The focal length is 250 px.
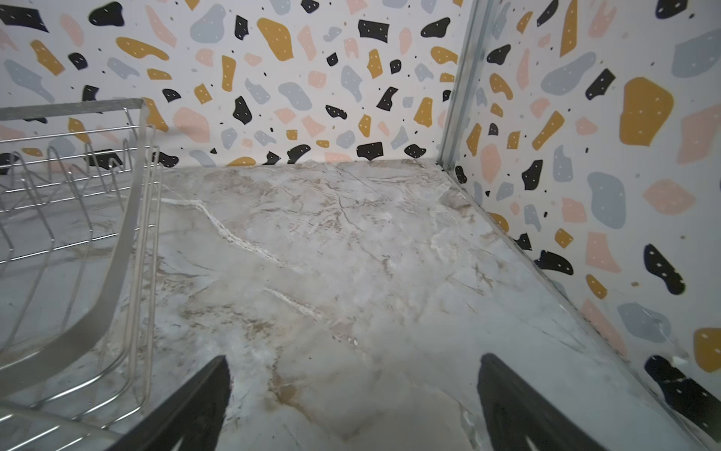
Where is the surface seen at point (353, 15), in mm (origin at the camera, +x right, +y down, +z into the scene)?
(-3, -314, 406)

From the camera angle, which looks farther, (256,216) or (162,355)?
(256,216)

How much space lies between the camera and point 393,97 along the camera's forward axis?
0.484 m

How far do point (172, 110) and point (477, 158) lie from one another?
1.828 feet

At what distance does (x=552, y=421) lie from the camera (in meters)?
0.062

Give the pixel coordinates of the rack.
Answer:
(78, 195)

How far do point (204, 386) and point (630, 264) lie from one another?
0.377 m

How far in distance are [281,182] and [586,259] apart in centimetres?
42.9

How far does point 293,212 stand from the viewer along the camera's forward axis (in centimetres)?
35.8

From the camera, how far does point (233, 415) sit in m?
0.175

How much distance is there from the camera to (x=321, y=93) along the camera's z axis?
18.17 inches

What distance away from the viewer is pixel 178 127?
1.495ft

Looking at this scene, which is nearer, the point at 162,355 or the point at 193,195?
the point at 162,355

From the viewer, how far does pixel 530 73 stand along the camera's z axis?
0.362 meters

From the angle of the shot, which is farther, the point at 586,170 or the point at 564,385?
the point at 586,170

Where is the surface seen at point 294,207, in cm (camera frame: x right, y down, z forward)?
(-8.8, -2.2, 36.6)

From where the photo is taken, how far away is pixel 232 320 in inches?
8.99

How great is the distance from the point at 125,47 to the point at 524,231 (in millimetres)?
663
